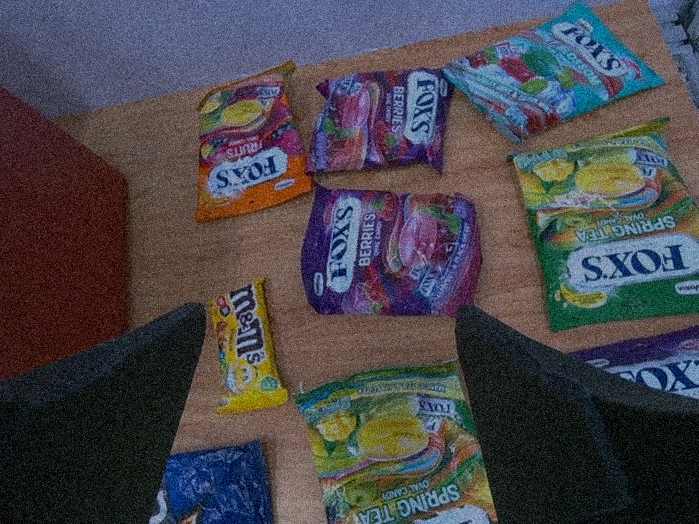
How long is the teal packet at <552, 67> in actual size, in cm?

That's around 16.3 centimeters.

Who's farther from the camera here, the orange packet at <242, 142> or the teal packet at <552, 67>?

Farther: the orange packet

